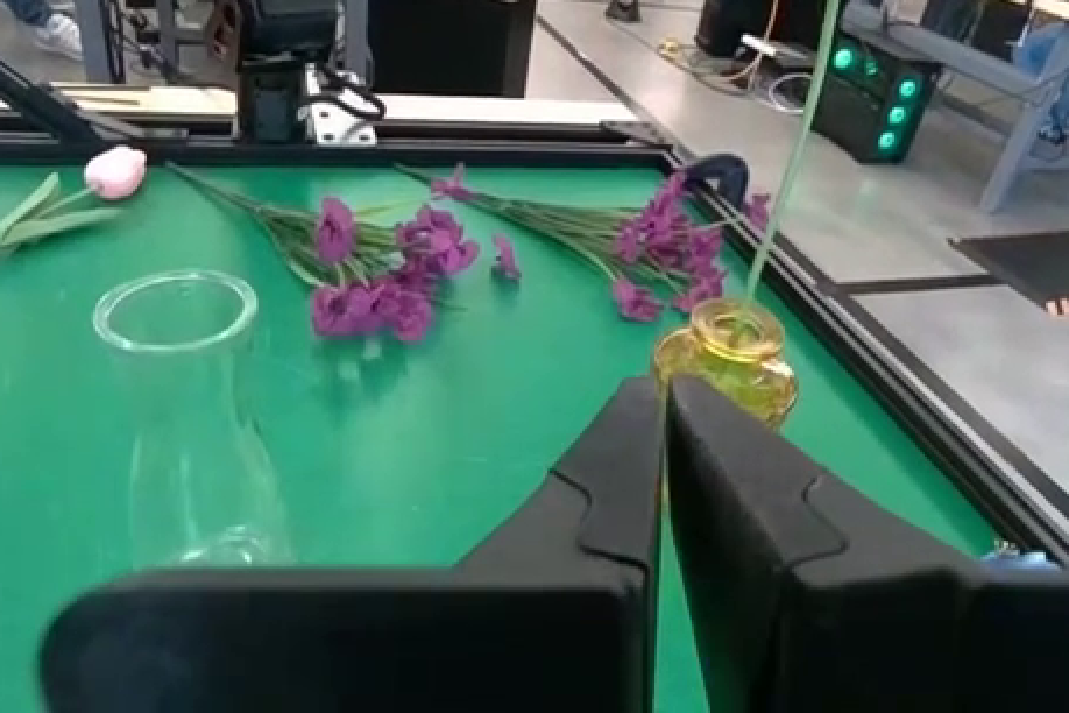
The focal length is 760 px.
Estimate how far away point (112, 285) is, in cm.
47.0
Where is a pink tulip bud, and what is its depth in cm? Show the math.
Position in the image: (117, 168)
Endpoints: (95, 193), (138, 150)
Apparent size = √((138 − 95)² + (193 − 150)²) = 61 px
Actual size ≈ 4.4 cm
Distance = focal length × actual size / apparent size = 760 × 4.4 / 61 = 54.8 cm
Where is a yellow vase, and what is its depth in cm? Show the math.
Position in the image: (723, 350)
Endpoints: (673, 331), (795, 376)
Apparent size = √((795 − 673)² + (376 − 331)²) = 130 px
Actual size ≈ 6.2 cm
Distance = focal length × actual size / apparent size = 760 × 6.2 / 130 = 36.2 cm
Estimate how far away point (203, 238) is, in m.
0.528
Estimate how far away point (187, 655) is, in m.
0.034
